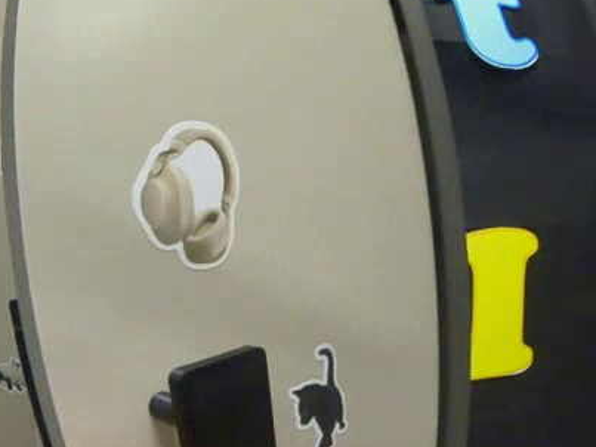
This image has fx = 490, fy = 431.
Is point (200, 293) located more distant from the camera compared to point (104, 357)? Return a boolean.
true
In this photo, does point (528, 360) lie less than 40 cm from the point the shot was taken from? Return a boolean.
false
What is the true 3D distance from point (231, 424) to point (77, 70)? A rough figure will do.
12 cm
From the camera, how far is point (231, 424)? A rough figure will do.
12 cm
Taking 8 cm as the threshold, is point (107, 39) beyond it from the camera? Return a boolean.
true
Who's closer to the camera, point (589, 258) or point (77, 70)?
point (77, 70)
